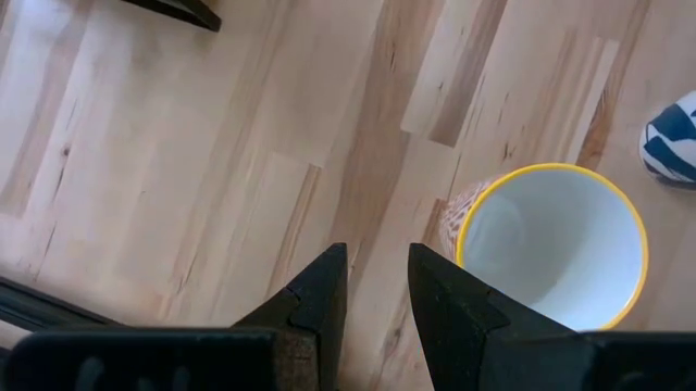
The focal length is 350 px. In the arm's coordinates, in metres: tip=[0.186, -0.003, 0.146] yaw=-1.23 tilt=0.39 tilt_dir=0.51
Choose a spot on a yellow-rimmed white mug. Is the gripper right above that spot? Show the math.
Yellow-rimmed white mug: pixel (549, 244)
Where the gripper would land: (379, 231)
Offset right in the image ≈ 0.127 m
Offset up in the image ≈ -0.010 m
Image right, in the arm's axes = (cos(yaw), sin(yaw)) = (cos(-1.23), sin(-1.23)) = (0.334, -0.942)
Image up, in the arm's axes = (-sin(yaw), cos(yaw)) = (0.942, 0.334)
Move = offset right · image right + offset up · image up = 0.127 · (0.334, -0.942) + (-0.010) · (0.942, 0.334) = (0.033, -0.123) m
Target = tip + move = (0.186, -0.003) + (0.033, -0.123) = (0.219, -0.126) m
Distance to move = √(0.033² + (-0.123)²) = 0.127 m
Lined up (within 0.02 m)? 0.127 ≥ 0.02, so no
